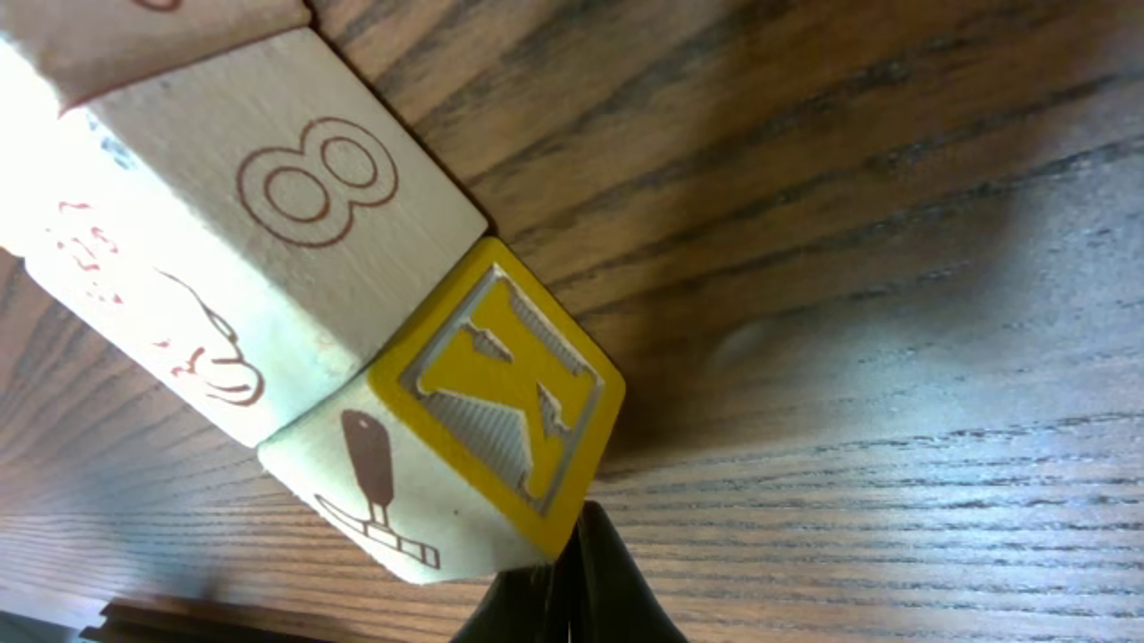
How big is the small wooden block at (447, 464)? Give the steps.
Actual size ≈ 4.0 cm
Edge pixels: (361, 545), (585, 336)
Size in pixels = sqrt((585 - 361)^2 + (545 - 336)^2) = 306 px
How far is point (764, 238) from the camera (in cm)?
6.5
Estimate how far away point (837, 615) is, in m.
0.10
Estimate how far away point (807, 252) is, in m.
0.06
